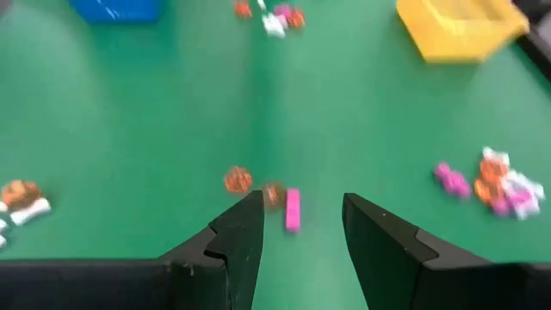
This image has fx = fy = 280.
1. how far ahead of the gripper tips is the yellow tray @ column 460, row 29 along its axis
27 centimeters in the pointing direction.
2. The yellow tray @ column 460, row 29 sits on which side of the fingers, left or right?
For the yellow tray @ column 460, row 29, it's right.
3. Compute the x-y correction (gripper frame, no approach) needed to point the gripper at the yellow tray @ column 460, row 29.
Move the gripper 20 centimeters to the right and 8 centimeters up.
